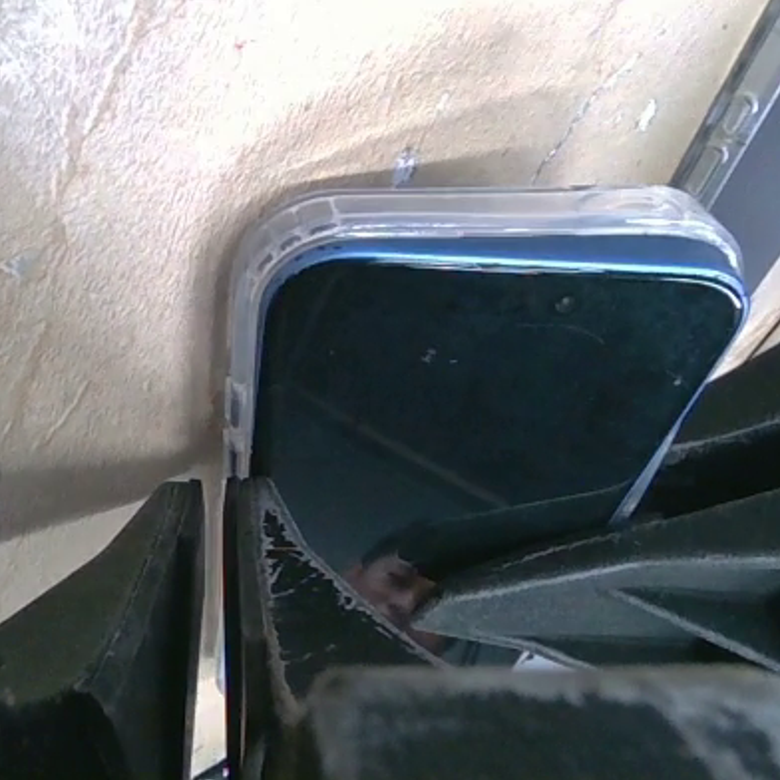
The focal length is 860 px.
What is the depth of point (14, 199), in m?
0.096
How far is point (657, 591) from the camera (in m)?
0.167
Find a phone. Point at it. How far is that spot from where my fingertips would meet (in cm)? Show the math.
Where the fingertips would meet: at (218, 495), depth ≈ 14.8 cm
Phone: at (482, 333), depth ≈ 12.5 cm
Ahead = object depth - fingertip depth = 12.5 - 14.8 = -2.3 cm
Right of the fingertips ≈ 4.0 cm
Down from the fingertips ≈ -2.7 cm
Straight-line distance = √(ahead² + right² + down²) = √((-2.3)² + 4.0² + (-2.7)²) = 5.3 cm
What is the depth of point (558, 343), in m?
0.127
